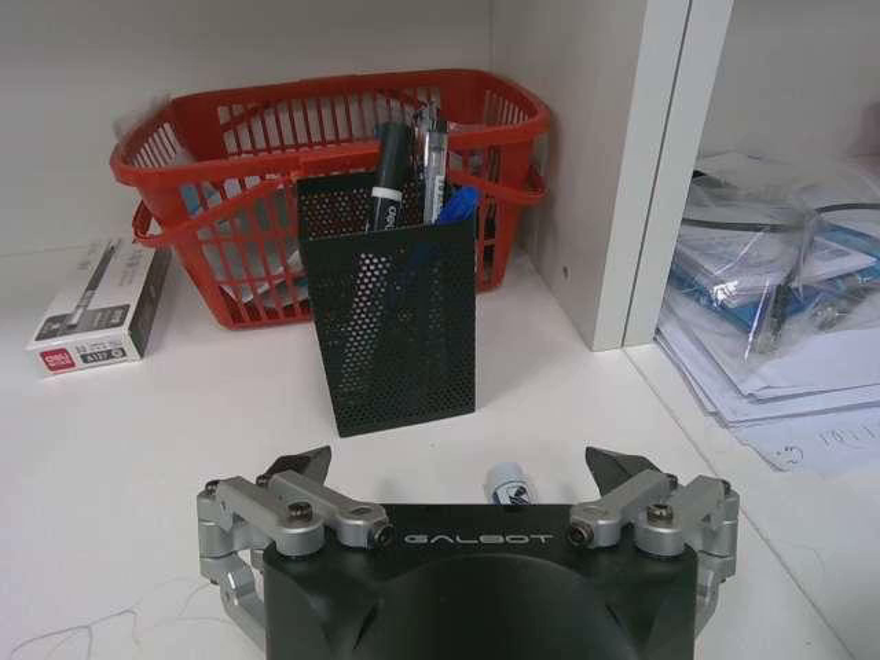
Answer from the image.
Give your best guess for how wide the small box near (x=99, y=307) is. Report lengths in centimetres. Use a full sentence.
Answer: The physical width of the small box near (x=99, y=307) comes out to 6.8cm.
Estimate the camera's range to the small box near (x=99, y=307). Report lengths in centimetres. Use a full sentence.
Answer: From where the picture was taken, the small box near (x=99, y=307) is about 34.2cm away.
